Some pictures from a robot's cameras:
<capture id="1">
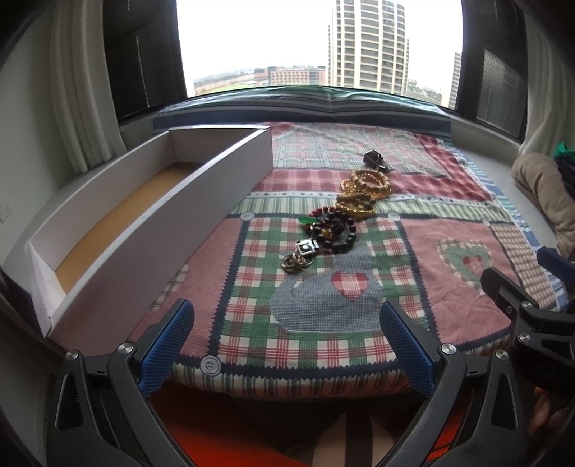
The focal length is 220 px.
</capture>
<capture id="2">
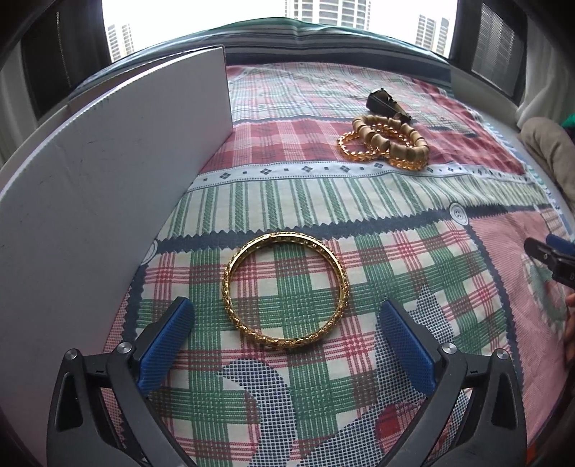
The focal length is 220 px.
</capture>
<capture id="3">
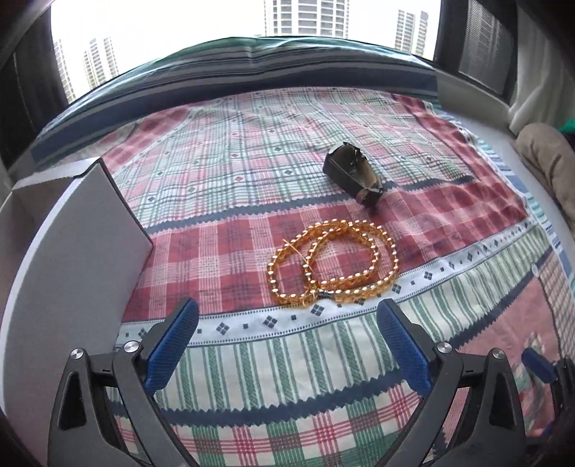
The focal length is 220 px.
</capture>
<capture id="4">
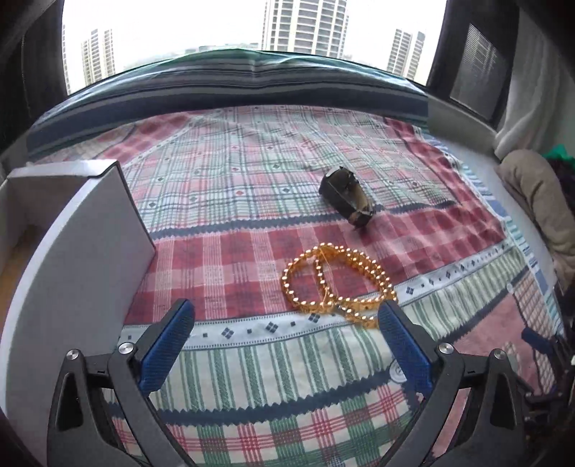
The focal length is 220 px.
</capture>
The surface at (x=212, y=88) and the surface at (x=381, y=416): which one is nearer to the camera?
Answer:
The closer one is the surface at (x=381, y=416).
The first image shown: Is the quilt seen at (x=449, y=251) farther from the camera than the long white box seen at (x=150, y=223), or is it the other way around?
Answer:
The quilt sits farther back.
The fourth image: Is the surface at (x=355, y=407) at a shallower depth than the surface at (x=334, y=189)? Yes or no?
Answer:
Yes.
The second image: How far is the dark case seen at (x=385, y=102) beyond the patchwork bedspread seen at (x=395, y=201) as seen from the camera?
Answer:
That's about 81 mm.
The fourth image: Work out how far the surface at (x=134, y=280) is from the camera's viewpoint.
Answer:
The depth is 151 mm.
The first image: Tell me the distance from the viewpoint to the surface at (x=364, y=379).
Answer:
About 172 mm.
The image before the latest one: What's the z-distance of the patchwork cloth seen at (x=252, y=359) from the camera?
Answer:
It's about 124 mm away.
